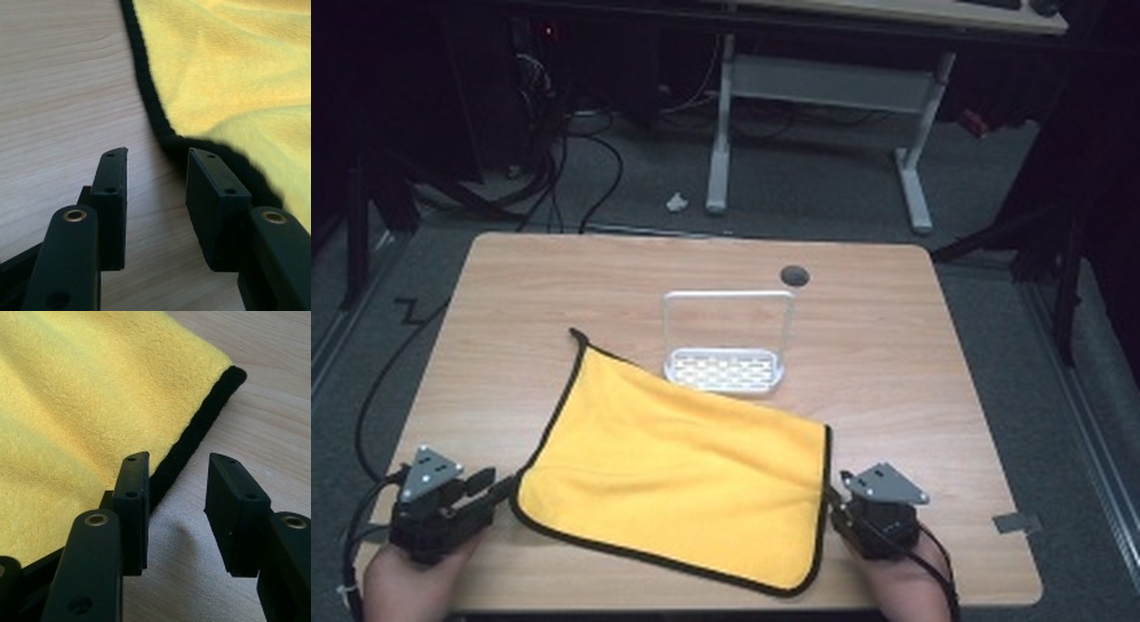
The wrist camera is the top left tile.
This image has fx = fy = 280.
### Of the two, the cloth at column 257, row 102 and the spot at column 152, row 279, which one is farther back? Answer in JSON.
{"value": "cloth at column 257, row 102"}

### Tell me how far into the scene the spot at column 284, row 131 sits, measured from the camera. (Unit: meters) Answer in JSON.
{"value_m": 0.181}

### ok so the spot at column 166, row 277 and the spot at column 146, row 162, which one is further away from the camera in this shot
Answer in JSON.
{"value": "spot at column 146, row 162"}

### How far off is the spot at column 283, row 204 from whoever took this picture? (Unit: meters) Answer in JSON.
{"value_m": 0.145}

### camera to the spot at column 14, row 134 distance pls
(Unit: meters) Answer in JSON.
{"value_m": 0.152}

